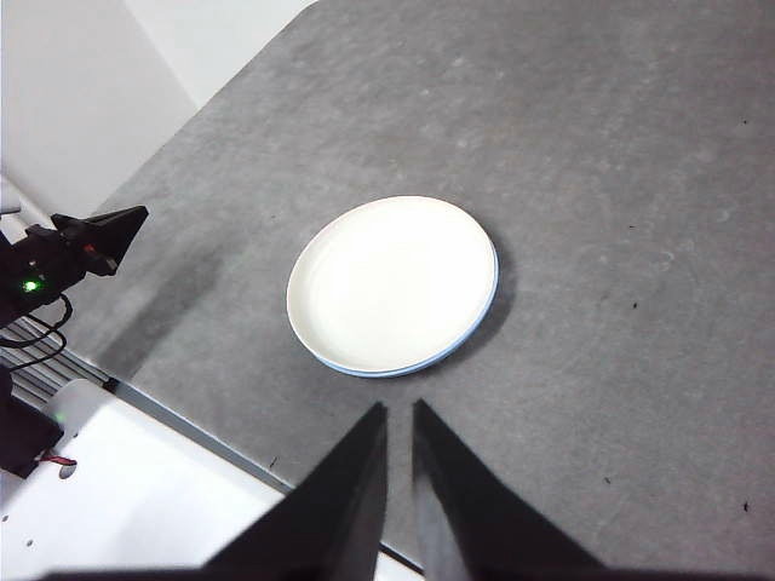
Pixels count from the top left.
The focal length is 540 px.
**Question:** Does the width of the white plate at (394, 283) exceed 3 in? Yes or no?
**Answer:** Yes.

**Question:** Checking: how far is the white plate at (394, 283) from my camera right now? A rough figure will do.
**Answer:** Roughly 54 cm.

